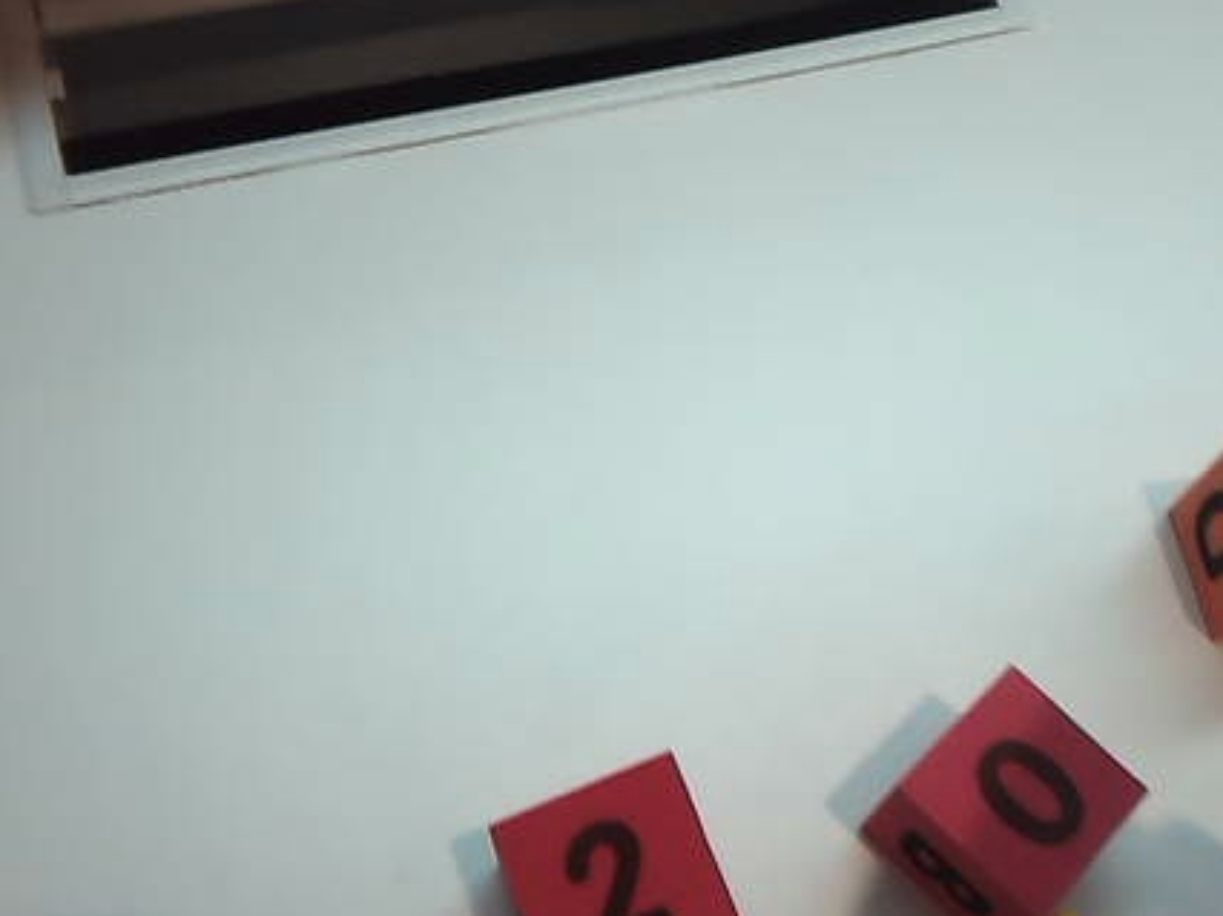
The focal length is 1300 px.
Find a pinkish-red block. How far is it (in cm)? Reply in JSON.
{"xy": [1014, 799], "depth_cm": 35.1}
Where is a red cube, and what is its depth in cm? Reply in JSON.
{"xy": [612, 880], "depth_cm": 32.8}
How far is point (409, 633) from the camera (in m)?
0.402
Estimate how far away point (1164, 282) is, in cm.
50.6
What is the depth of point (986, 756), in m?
0.356
